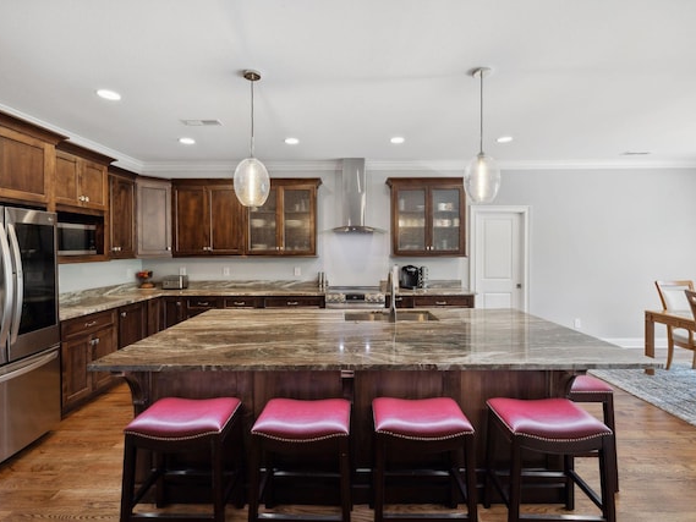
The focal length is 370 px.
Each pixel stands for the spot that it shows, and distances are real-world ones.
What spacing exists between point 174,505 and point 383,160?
13.7 ft

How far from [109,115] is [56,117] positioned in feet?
1.74

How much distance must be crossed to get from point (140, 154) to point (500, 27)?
4.38 meters

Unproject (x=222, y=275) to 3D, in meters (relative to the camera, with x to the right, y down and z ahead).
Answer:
(-1.75, 0.20, 5.13)

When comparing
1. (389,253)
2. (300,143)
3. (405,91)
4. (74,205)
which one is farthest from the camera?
(389,253)

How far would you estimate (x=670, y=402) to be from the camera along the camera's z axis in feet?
10.6

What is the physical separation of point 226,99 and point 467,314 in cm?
251

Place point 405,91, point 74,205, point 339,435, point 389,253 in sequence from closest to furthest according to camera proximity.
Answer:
point 339,435, point 405,91, point 74,205, point 389,253

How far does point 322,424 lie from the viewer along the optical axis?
1583 millimetres

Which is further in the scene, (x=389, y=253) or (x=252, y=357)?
(x=389, y=253)

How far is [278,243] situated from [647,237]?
5027mm

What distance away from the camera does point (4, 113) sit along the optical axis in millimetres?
2503

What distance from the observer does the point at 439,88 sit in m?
2.68

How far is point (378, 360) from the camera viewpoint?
1.68 meters

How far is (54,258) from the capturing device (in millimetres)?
2785

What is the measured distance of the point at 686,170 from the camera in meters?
4.95

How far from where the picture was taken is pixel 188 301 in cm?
451

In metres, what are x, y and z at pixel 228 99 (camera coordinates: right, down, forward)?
(-0.94, -1.26, 2.89)

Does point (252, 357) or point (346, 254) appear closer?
point (252, 357)

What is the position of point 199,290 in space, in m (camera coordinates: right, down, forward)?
(-1.91, 0.38, 4.78)

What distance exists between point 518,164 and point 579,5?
339 centimetres

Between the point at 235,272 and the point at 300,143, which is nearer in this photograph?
the point at 300,143

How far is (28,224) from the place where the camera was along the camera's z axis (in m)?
2.55
